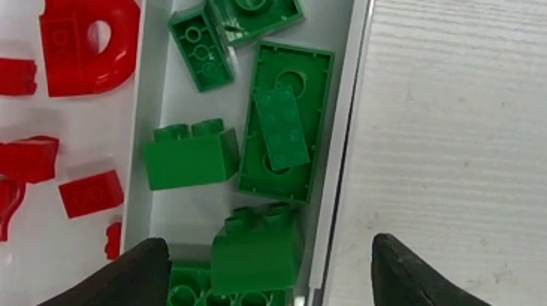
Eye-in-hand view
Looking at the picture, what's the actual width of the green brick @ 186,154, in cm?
Probably around 3.8 cm.
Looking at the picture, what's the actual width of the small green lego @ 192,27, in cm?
Probably around 1.7 cm.
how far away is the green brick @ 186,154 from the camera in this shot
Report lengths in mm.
Roughly 230 mm.
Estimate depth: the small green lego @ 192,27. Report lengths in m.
The depth is 0.236 m.
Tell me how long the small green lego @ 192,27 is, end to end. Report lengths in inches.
1.3 in, roughly.
